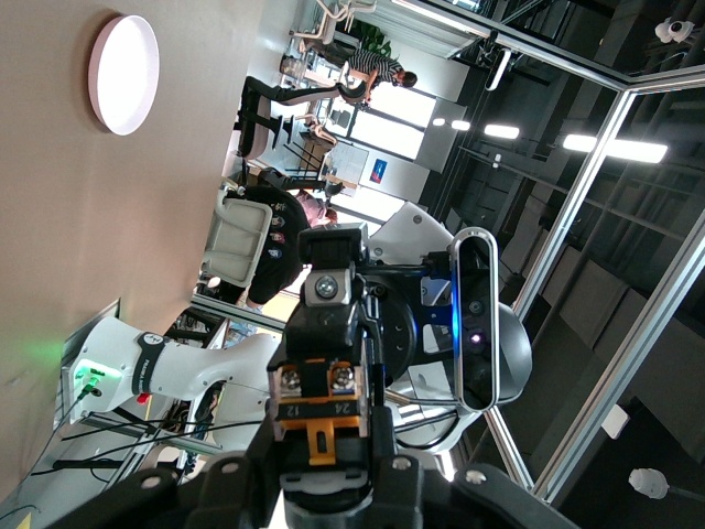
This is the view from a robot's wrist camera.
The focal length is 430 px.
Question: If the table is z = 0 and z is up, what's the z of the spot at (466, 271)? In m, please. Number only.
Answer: 0.484

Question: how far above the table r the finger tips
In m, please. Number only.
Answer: 0.417

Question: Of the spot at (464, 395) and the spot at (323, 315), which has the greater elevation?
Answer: spot at (464, 395)

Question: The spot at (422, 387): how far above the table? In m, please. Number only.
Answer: 0.499

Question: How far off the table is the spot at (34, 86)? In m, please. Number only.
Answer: 0.000

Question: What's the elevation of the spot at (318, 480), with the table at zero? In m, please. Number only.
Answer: 0.412

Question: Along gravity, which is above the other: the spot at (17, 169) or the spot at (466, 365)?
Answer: spot at (466, 365)

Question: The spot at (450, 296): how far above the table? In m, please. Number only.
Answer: 0.481

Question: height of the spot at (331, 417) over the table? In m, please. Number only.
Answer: 0.410

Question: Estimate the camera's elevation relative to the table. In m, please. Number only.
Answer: 0.391

